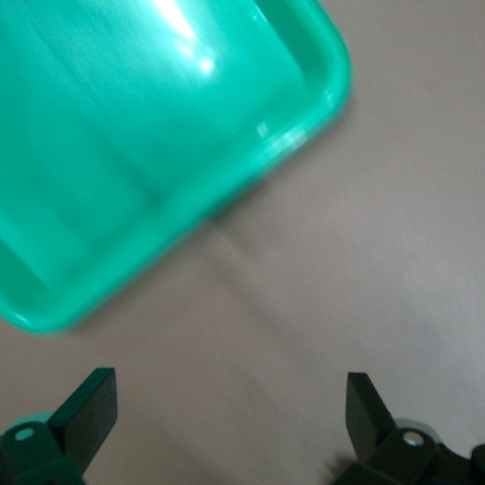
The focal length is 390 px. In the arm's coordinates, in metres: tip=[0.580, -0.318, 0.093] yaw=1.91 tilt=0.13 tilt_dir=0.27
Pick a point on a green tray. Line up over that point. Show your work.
Green tray: at (112, 152)
Where the gripper would land: (242, 309)
Gap right in the picture ≈ -0.075 m
Gap up in the picture ≈ 0.103 m
Picture right, in the arm's axes = (cos(yaw), sin(yaw)) = (cos(1.91), sin(1.91)) = (-0.333, 0.943)
Picture up, in the arm's axes = (-sin(yaw), cos(yaw)) = (-0.943, -0.333)
Move = gap right × picture right + gap up × picture up = -0.075 × (-0.333, 0.943) + 0.103 × (-0.943, -0.333) = (-0.072, -0.105) m
New position = tip + move = (0.580, -0.318) + (-0.072, -0.105) = (0.508, -0.423) m
Distance to move = √((-0.072)² + (-0.105)²) = 0.127 m
Lined up before the move (within 0.02 m)? 0.127 ≥ 0.02, so no
